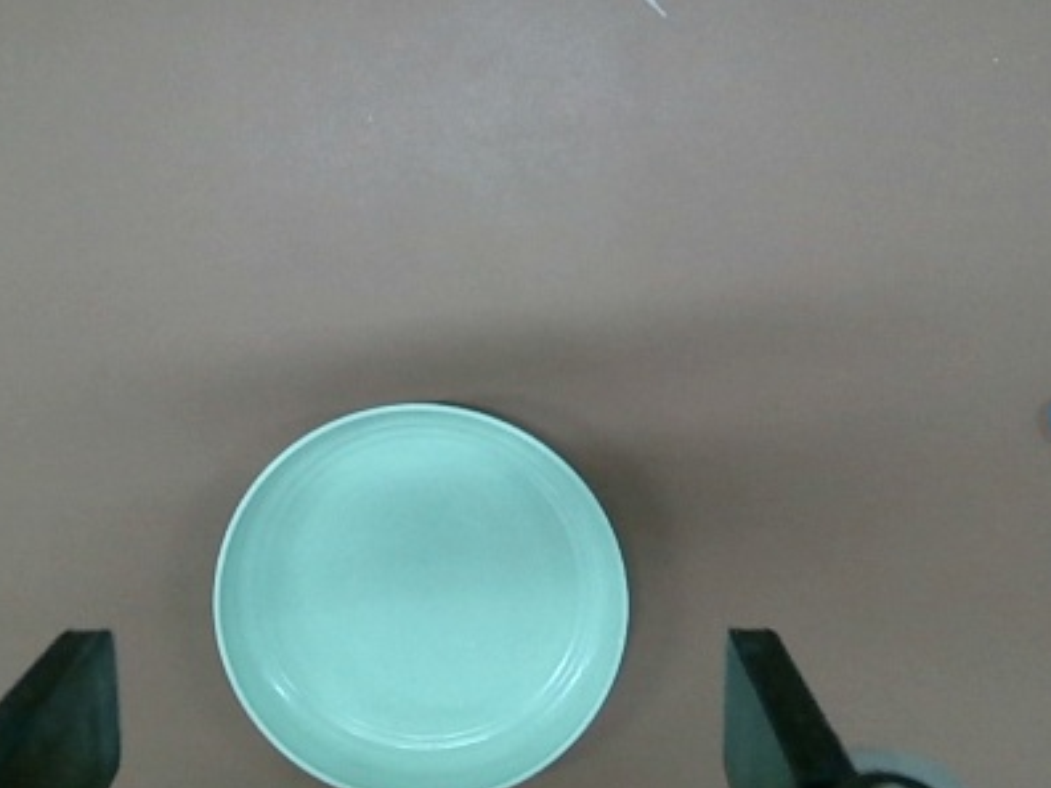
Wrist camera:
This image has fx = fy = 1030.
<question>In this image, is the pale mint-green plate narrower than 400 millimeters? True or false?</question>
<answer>true</answer>
